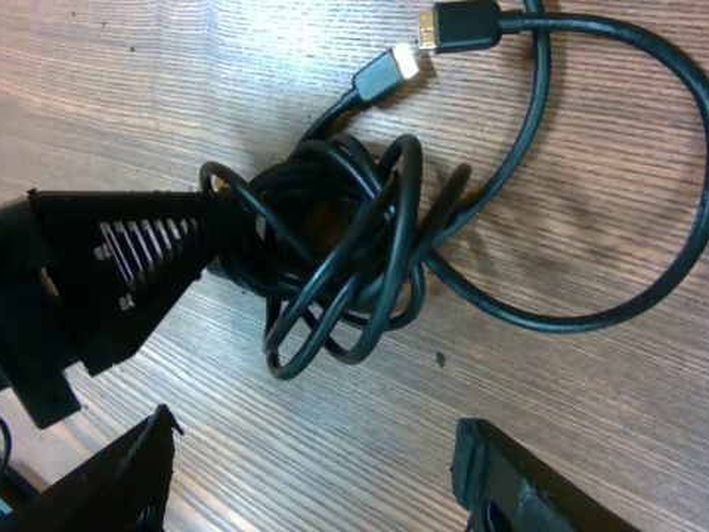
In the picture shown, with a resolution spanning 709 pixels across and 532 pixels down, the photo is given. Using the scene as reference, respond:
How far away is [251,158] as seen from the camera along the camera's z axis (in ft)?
0.802

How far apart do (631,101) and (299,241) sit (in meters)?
0.129

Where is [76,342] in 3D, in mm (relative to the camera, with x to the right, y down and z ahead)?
(-96, 26, 157)

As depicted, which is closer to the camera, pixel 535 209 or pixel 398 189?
pixel 398 189

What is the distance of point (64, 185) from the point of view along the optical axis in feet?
1.050

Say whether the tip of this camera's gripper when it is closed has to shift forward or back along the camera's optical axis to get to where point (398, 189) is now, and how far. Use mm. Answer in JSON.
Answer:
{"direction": "forward", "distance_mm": 73}

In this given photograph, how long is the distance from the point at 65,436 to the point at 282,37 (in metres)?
0.367

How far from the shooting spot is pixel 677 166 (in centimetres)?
16.8

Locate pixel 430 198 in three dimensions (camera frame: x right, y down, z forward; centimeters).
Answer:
(3.2, -2.9, 20.7)

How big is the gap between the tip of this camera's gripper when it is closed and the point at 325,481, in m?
0.190

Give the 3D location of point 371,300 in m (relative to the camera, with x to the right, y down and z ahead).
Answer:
(0.006, 0.013, 0.176)

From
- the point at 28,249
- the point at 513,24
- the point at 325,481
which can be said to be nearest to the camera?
the point at 28,249

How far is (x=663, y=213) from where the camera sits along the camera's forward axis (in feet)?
0.566

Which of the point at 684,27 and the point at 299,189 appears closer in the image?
the point at 684,27

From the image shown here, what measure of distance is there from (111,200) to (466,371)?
0.162m

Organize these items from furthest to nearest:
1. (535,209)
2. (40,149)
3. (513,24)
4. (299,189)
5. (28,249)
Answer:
1. (40,149)
2. (299,189)
3. (535,209)
4. (513,24)
5. (28,249)

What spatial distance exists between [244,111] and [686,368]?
8.61 inches

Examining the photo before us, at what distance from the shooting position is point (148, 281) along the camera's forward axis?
17.9 cm

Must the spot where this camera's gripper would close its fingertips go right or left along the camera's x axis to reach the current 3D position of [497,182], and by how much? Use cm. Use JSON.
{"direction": "right", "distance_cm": 6.1}

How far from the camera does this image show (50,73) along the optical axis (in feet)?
0.997

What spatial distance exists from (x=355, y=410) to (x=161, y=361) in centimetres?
14.3

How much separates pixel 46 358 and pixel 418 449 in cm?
16.8

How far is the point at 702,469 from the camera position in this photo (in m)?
0.183

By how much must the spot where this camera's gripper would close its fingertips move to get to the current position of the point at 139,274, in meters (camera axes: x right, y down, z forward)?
(-0.075, -0.032, 0.083)

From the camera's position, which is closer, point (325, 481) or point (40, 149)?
point (325, 481)

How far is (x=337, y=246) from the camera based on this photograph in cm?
16.4

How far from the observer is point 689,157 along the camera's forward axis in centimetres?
16.6
